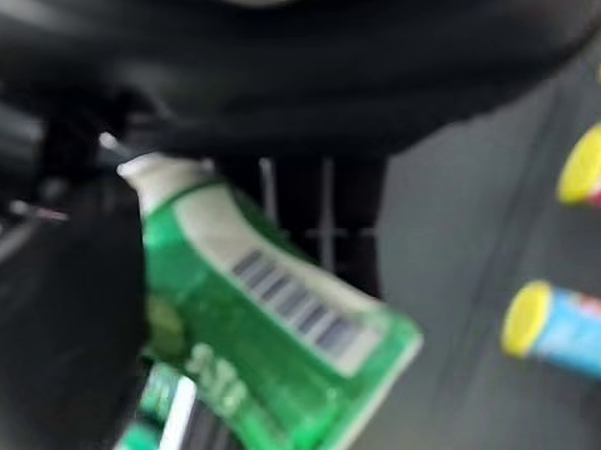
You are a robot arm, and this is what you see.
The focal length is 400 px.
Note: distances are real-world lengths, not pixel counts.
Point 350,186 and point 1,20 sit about 3.5 inches from each other.
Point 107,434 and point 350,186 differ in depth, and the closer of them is point 107,434.
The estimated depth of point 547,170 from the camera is 21.6 inches.
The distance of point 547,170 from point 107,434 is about 23.6 inches.
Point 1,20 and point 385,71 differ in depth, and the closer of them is point 1,20.
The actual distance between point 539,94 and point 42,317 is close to 24.8 inches.
